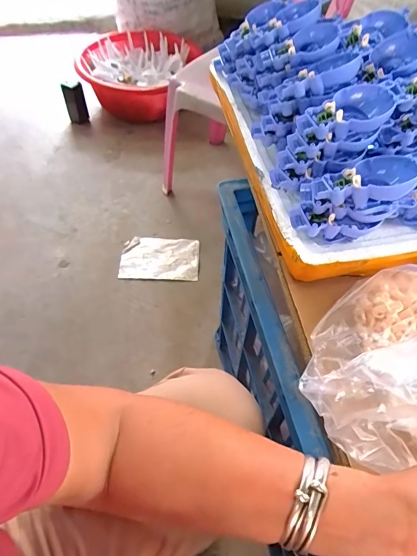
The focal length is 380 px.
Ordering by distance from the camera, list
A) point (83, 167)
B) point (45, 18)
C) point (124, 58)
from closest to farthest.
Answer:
1. point (83, 167)
2. point (124, 58)
3. point (45, 18)

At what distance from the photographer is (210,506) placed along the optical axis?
0.254 m

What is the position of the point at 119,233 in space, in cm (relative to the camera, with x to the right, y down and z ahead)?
(-24.1, -12.2, 103.6)

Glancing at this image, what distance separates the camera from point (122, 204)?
1.101 metres

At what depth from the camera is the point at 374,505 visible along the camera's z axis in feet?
0.746

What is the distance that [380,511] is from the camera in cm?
22.5

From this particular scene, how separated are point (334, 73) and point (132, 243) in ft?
2.288

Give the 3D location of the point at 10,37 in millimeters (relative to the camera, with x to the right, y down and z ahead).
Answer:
(-835, -1015, 1611)

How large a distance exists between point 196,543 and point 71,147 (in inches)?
47.71

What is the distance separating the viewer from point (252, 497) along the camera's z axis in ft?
0.809

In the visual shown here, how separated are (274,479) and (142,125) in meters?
1.319

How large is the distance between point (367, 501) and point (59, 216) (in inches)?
39.82

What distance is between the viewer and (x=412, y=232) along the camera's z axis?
41.3cm

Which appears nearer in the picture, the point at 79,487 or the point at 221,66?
the point at 79,487

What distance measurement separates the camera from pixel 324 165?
40.4cm

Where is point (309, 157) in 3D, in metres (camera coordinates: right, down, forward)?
(0.105, -0.126, 0.398)

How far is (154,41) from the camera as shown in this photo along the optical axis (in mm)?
1351

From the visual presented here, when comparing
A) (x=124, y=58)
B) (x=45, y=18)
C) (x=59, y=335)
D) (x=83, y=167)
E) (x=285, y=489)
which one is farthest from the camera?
(x=45, y=18)

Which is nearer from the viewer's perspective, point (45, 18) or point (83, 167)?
point (83, 167)

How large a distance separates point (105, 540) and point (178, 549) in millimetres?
65

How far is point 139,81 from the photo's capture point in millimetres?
1227

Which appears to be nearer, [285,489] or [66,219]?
[285,489]

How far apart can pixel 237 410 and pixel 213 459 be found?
0.086m
